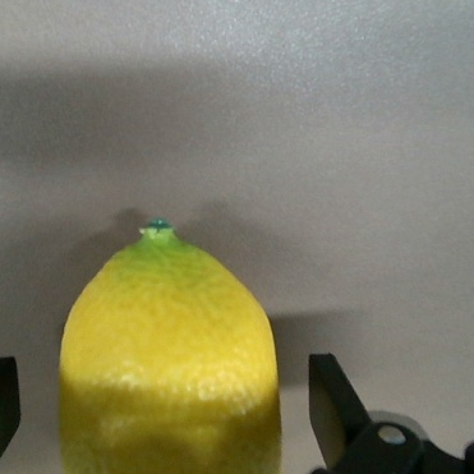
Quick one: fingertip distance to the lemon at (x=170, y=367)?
0.061 m
